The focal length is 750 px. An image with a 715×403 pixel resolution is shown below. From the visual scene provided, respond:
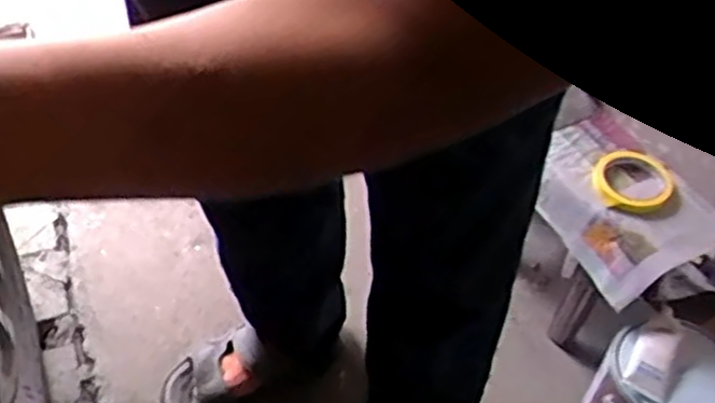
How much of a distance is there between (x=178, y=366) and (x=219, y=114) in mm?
877

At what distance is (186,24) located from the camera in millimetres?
308

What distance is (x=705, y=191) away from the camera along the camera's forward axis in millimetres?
1144

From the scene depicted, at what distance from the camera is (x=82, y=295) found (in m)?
1.20

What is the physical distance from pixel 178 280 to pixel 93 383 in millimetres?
199

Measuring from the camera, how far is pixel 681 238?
93.8cm

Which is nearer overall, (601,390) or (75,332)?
(601,390)

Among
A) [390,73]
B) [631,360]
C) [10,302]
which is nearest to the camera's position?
[390,73]

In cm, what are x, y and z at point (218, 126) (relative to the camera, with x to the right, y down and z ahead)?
(-5.5, -3.0, 29.9)

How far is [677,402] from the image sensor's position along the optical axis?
89.4cm

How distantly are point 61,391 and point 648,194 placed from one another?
2.916 ft

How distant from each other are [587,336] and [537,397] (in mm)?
126

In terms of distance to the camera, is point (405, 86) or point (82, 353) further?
point (82, 353)

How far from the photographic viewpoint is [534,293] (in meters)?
1.20

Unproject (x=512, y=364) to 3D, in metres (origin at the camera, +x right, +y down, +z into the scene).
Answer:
(0.229, 0.242, 1.118)

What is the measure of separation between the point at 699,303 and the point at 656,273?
0.767 feet

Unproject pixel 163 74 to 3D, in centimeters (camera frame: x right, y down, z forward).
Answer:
(-7.5, -4.9, 29.2)

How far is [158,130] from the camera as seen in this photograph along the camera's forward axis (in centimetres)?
29.3

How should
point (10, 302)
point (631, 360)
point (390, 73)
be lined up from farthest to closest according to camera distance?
point (10, 302), point (631, 360), point (390, 73)

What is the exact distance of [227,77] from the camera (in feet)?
0.98

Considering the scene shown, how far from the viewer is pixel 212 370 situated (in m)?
1.06

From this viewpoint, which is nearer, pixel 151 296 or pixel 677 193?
pixel 677 193

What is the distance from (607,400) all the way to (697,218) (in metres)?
0.26
